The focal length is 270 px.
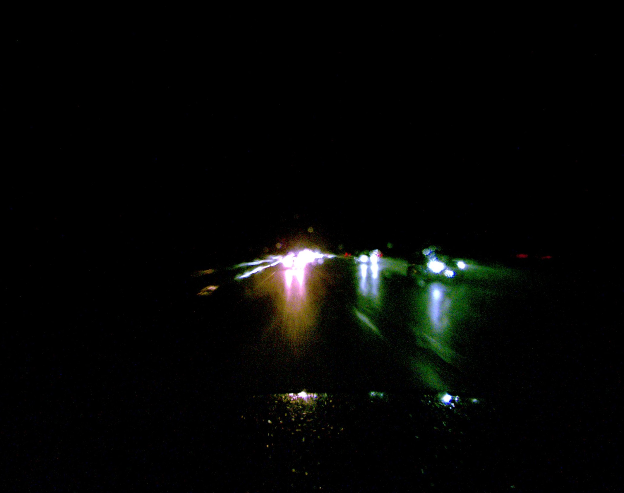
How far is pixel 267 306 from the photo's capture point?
8574 mm

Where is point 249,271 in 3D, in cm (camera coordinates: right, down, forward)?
(-607, 244, 2526)

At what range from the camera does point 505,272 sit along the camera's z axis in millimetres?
18316

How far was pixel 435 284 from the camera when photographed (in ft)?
43.0

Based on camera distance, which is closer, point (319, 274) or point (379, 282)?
point (379, 282)

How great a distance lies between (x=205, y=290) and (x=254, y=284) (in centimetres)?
268

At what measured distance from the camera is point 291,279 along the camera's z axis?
678 inches

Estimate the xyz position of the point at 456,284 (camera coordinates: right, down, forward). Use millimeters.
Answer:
(6825, 1797, 13099)

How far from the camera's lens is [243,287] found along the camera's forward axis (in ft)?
45.3

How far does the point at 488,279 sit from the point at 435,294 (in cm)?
628

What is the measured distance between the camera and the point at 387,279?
1590 cm

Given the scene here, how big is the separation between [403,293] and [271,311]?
553 centimetres

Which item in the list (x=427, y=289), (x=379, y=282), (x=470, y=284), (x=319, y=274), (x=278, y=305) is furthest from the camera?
(x=319, y=274)

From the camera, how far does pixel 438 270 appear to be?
51.0 ft

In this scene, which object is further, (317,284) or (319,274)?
(319,274)

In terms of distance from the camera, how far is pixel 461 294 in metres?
9.97

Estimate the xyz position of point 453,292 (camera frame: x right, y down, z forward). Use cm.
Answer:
(540, 176, 1054)

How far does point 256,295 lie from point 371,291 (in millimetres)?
4820

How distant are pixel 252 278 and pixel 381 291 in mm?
9945

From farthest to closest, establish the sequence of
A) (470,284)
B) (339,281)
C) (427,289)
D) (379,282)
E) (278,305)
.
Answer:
(339,281)
(379,282)
(470,284)
(427,289)
(278,305)

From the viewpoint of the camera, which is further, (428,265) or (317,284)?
(428,265)

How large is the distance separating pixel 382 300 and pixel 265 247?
64.4 m

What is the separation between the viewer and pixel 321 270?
1021 inches
